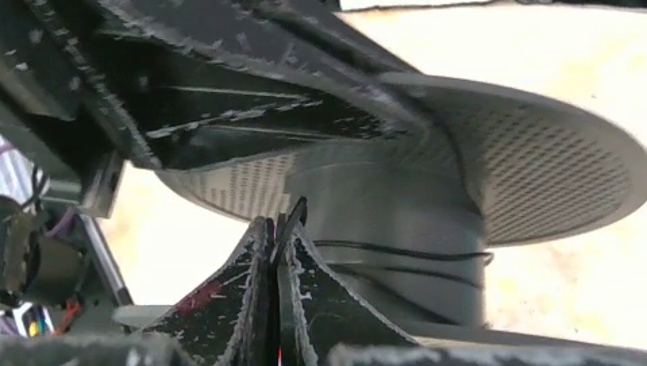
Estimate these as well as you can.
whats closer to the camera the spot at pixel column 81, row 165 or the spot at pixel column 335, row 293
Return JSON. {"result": "spot at pixel column 335, row 293"}
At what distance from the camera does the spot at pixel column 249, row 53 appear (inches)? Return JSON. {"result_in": 5.1}
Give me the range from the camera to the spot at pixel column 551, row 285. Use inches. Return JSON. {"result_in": 15.6}
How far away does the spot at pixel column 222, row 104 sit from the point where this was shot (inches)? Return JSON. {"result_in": 6.2}
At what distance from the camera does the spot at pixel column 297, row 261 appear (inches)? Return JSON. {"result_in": 4.3}
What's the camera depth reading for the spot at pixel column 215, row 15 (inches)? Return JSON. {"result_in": 4.9}
